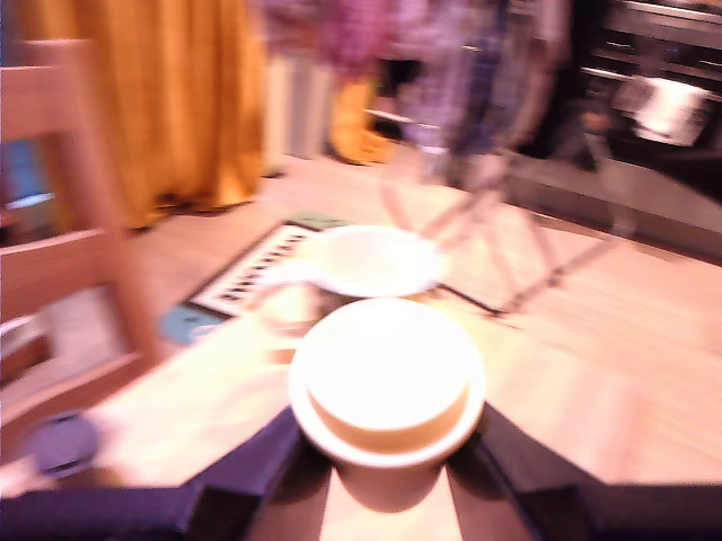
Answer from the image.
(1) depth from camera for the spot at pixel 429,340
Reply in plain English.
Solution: From the viewpoint of this photo, the spot at pixel 429,340 is 0.09m away.
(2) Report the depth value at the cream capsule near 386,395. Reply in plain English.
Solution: The range from the camera to the cream capsule near 386,395 is 0.09m.
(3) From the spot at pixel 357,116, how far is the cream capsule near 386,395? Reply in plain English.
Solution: The cream capsule near 386,395 lies at a distance from the spot at pixel 357,116 of about 2.52m.
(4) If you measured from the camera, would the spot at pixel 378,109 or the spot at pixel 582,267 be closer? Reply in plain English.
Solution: Comparing how far the spot at pixel 378,109 and the spot at pixel 582,267 are from the camera, the nearer is the spot at pixel 582,267.
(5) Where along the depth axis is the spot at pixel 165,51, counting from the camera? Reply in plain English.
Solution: Along the camera's viewing axis, the spot at pixel 165,51 is 1.50m out.
